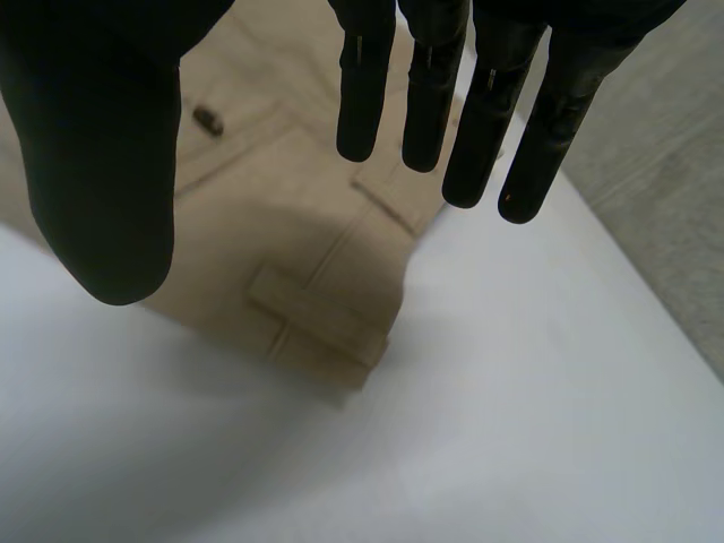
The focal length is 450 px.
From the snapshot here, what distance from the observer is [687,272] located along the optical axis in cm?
56.0

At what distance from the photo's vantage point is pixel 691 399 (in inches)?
18.15

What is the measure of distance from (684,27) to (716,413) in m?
0.481

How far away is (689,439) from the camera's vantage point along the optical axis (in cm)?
42.2

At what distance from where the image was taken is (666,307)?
575mm

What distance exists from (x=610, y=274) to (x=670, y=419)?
0.179m

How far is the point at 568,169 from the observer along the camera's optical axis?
0.679m

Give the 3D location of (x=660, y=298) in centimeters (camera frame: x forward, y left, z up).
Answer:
(58.0, -39.7, -4.0)

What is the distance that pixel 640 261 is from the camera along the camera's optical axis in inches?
23.62

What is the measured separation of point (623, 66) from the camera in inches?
24.73

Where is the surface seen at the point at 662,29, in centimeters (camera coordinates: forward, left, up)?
(59.5, -41.0, 32.1)

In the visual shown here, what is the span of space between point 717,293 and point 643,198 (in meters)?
0.150

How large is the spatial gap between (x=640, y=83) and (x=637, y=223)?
0.195m

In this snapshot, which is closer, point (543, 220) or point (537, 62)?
point (543, 220)

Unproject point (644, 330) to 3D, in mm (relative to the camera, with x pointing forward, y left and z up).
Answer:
(492, -319, -70)

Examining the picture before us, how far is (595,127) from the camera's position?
65.3cm

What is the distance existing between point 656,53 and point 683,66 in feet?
0.136

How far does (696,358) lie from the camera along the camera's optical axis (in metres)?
0.518

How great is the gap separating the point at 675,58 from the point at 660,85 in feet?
0.116
